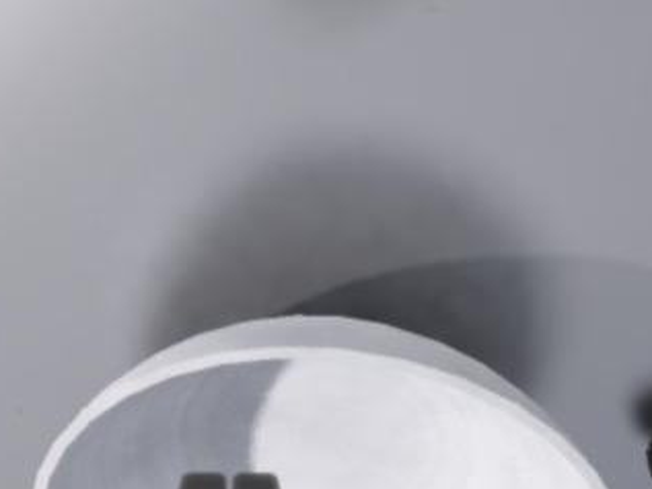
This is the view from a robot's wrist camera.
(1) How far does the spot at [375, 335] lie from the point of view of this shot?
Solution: 182 mm.
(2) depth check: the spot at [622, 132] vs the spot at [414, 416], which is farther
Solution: The spot at [414, 416].
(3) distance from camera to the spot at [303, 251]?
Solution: 220 mm.
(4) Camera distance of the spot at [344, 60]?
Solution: 192 mm.
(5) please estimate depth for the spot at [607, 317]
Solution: 226 mm.
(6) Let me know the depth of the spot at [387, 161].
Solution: 205 mm.
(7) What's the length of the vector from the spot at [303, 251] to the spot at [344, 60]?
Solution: 52 mm.
